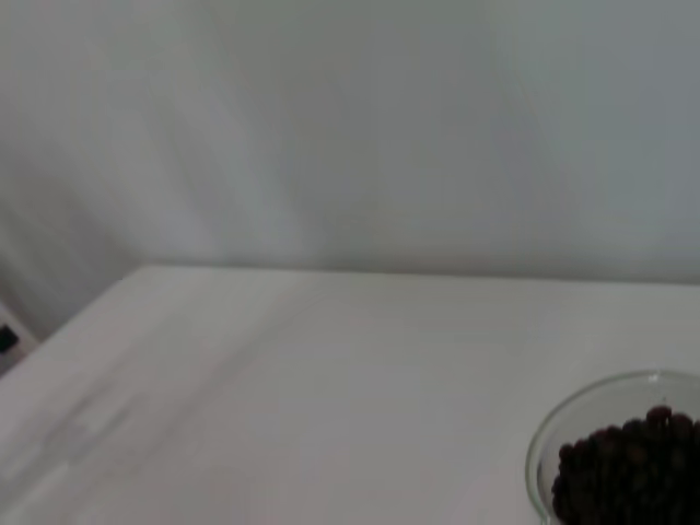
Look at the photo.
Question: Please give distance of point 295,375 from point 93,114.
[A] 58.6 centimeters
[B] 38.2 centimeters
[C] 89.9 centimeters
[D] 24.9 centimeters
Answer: [B] 38.2 centimeters

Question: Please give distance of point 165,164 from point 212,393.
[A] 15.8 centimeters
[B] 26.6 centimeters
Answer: [B] 26.6 centimeters

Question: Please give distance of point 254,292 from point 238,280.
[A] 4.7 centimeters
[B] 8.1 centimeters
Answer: [A] 4.7 centimeters

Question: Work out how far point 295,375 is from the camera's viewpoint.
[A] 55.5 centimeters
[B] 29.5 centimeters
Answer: [A] 55.5 centimeters

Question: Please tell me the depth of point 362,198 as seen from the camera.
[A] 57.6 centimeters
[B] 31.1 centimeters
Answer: [A] 57.6 centimeters

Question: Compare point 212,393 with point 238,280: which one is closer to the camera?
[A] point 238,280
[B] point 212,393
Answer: [B] point 212,393

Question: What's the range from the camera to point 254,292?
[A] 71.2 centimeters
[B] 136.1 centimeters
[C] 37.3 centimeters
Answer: [A] 71.2 centimeters

